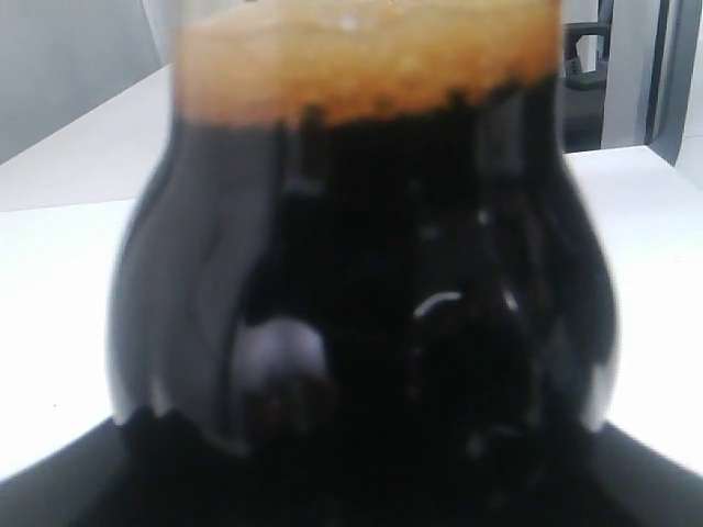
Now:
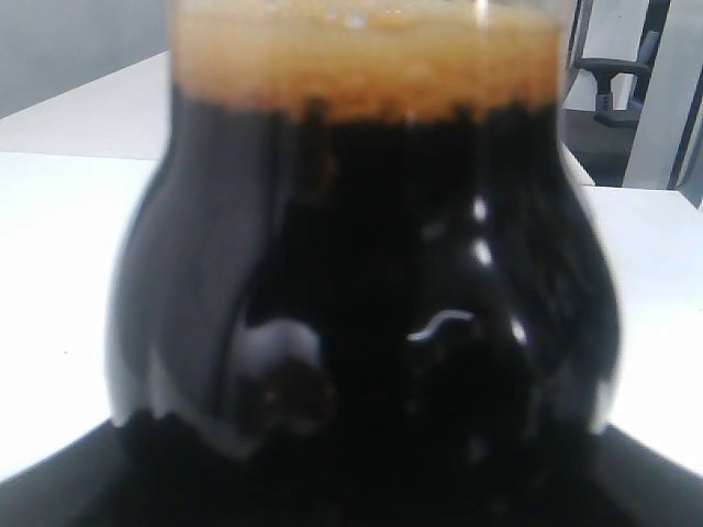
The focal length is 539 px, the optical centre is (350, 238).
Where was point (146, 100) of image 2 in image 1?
[121, 138]
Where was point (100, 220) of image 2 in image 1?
[91, 265]
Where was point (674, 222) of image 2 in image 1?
[652, 177]
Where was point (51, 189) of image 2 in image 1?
[38, 242]
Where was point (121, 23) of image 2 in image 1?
[86, 65]
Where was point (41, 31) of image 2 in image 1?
[7, 86]
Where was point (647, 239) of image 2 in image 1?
[627, 198]
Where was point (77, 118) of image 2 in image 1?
[55, 166]
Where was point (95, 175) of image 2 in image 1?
[80, 221]
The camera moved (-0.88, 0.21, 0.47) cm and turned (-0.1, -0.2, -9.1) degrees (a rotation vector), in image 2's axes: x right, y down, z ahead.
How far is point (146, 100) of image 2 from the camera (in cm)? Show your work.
In image 1: (121, 138)
Lens distortion: small
With the camera's turn undone = (121, 138) rotated by (0.1, 0.2, 9.1) degrees = (142, 102)
Shift in x = 142 - 146 = -4 px, too small to triangulate
Estimated depth: about 78.6 cm
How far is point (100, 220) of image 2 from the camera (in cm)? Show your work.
In image 1: (91, 265)
Lens distortion: small
With the camera's turn undone = (91, 265) rotated by (0.1, 0.2, 9.1) degrees = (92, 223)
Shift in x = 92 - 100 = -8 px, too small to triangulate
Estimated depth: about 44.7 cm
